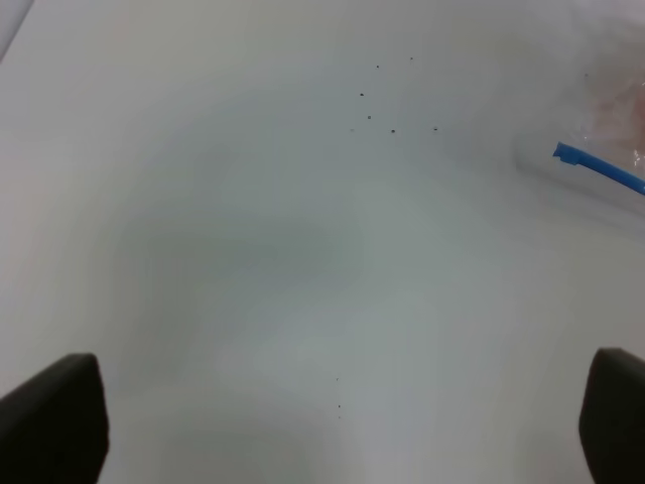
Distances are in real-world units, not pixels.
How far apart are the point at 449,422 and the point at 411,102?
227mm

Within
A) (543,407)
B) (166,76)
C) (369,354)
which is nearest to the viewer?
(543,407)

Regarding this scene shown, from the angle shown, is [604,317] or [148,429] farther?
[604,317]

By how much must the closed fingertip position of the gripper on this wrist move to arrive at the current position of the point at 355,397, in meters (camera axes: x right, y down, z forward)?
(0.011, 0.051, 0.203)

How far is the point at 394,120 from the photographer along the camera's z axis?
428mm

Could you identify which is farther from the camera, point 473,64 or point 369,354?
point 473,64

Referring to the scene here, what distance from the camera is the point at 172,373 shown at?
332 mm

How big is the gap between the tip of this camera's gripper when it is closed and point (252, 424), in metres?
0.209

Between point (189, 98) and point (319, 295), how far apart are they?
0.182 meters

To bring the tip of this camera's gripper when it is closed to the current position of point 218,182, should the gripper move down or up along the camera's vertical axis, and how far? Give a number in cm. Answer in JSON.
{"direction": "up", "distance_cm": 7.2}

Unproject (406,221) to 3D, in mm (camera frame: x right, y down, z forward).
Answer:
(50, -15, 385)

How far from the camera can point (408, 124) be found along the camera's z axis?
42.6 cm

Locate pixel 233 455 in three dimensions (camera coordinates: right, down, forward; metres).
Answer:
(-0.048, 0.106, 0.311)

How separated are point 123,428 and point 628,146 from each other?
1.331 feet

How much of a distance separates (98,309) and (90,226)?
0.058 metres

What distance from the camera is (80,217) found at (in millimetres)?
383

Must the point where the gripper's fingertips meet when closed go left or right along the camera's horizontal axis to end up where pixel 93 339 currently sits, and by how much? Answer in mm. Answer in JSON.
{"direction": "left", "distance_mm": 134}

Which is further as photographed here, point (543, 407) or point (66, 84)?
point (66, 84)

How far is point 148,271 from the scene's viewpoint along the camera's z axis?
364mm

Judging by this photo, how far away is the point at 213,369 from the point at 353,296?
0.292ft

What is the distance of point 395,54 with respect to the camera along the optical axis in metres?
0.461

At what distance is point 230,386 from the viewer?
1.078 feet

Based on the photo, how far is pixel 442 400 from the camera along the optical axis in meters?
0.326

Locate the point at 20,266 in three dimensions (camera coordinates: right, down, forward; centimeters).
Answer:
(-18.2, 1.2, 36.5)

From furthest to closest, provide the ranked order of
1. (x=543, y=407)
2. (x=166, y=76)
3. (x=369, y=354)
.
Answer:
1. (x=166, y=76)
2. (x=369, y=354)
3. (x=543, y=407)

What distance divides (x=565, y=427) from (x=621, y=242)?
30.8 cm

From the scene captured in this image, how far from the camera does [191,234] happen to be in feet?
1.239
